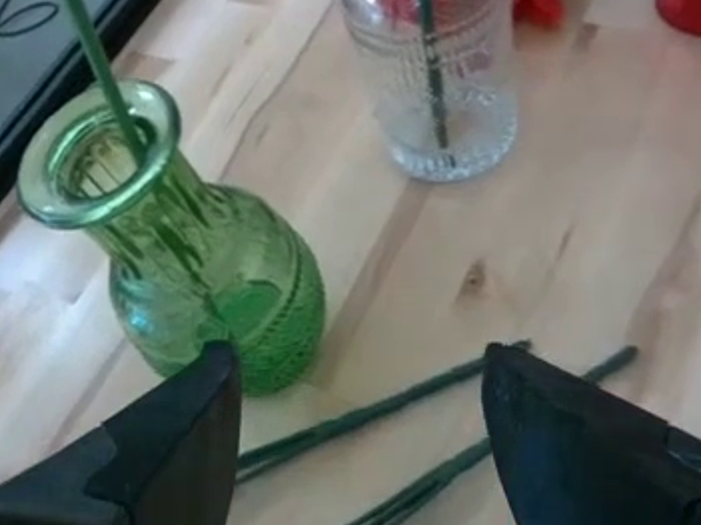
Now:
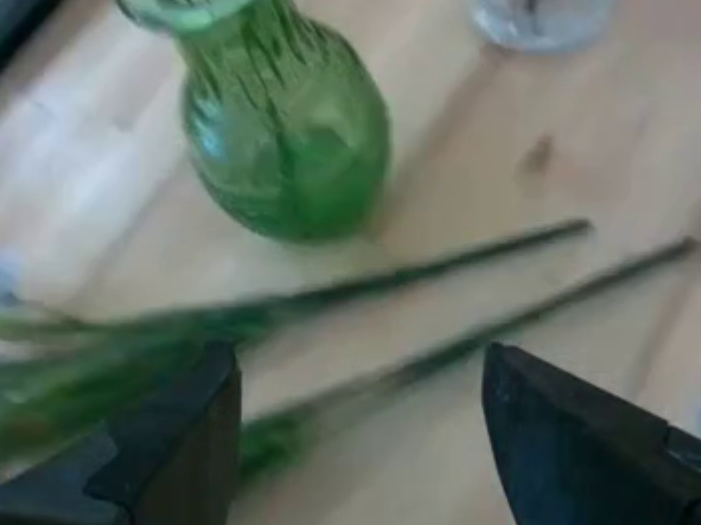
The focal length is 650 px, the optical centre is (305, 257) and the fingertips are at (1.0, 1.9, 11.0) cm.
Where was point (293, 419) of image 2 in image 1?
out of view
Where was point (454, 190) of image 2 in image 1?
[396, 327]
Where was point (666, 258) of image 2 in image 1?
[612, 369]
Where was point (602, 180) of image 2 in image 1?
[538, 298]
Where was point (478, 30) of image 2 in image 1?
[400, 168]
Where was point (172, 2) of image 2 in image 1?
[80, 197]
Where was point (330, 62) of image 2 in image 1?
[245, 224]
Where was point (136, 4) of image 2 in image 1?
[41, 207]
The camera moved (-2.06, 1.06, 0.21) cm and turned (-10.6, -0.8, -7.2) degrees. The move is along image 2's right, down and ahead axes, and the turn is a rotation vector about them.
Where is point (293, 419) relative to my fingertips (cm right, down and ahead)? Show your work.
Match in image 1: out of view, so can't triangulate
Depth by eye ≈ 24.8 cm
Right of the camera = (x − centre x) × depth / focal length = (293 − 305) × 24.8 / 650 = -0.5 cm
Down from the camera = (y − centre y) × depth / focal length = (419 − 257) × 24.8 / 650 = 6.2 cm
From the fingertips = (right, down, depth) − fingertips = (-0.5, 6.2, 24.8) − (1.0, 1.9, 11.0) = (-1.5, 4.3, 13.8) cm
If I closed now, would that point be between the fingertips? no
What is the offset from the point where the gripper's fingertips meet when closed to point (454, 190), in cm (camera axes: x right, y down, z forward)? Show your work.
Match in image 1: (396, 327)
Lens distortion: small
With the camera's turn undone = (396, 327) rotated by (10.6, 0.8, 7.2) degrees = (403, 218)
Parallax in x = 403 − 454 = -51 px
Pixels from centre = 403 − 305 = 98 px
Depth = (focal length × move right − pixels from centre × move ahead) / parallax = (650 × (-2.06) − 98 × 0.21) / (-51) = (-1339 − 20.58) / (-51) = -1359.58 / (-51) = 26.7 cm
Right of the camera = (x − centre x) × depth / focal length = (454 − 305) × 26.7 / 650 = 6.1 cm
Down from the camera = (y − centre y) × depth / focal length = (190 − 257) × 26.7 / 650 = -2.8 cm
From the fingertips = (right, down, depth) − fingertips = (6.1, -2.8, 26.7) − (1.0, 1.9, 11.0) = (5.1, -4.7, 15.7) cm
If I closed now, would that point be between the fingertips? no
